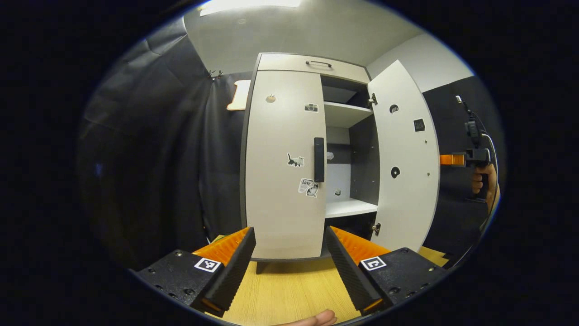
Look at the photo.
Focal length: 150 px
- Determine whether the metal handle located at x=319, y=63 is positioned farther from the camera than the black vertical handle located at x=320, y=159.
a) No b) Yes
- b)
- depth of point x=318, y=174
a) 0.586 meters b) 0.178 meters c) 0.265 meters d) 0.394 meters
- d)
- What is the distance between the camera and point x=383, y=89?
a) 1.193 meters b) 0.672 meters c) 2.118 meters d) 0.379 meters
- d)
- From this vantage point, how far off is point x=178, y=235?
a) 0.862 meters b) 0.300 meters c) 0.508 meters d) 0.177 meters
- c)
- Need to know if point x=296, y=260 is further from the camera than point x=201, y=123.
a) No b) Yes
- a)
